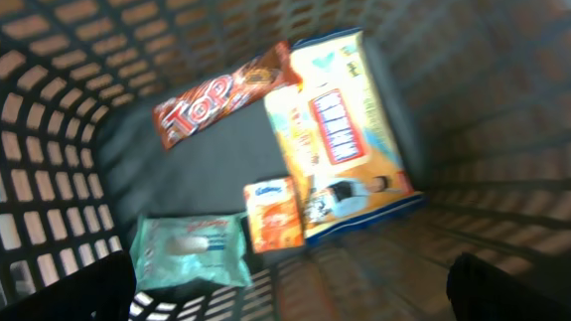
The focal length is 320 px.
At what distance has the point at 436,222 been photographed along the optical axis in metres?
0.301

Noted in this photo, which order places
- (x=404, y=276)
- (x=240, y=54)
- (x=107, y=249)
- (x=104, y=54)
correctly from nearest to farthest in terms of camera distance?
1. (x=404, y=276)
2. (x=104, y=54)
3. (x=107, y=249)
4. (x=240, y=54)

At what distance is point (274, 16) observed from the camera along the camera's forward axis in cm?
32.0

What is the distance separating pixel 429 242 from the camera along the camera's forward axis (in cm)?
26.7

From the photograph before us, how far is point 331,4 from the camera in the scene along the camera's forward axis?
339 millimetres

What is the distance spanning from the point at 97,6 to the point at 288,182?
230mm

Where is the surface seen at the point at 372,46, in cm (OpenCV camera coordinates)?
(10.7, -14.0, 39.1)

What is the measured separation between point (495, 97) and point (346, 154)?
14.6 centimetres

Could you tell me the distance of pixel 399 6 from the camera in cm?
32.4

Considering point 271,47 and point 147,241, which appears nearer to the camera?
point 147,241

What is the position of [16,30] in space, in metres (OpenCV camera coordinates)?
(-0.188, -0.091, 0.224)

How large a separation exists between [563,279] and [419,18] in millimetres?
249

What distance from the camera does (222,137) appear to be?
38.2 centimetres

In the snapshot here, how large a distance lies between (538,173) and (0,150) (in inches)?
16.16

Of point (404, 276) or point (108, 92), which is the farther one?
point (108, 92)

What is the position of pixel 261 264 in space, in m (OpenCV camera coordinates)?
(-0.026, 0.114, 0.353)

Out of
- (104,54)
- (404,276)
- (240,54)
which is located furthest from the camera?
(240,54)

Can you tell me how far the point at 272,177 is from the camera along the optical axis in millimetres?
377

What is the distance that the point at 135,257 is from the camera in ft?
1.088

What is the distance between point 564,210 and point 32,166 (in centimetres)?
40.3

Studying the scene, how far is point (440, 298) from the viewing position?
0.194 m

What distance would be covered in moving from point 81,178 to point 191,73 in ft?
0.518
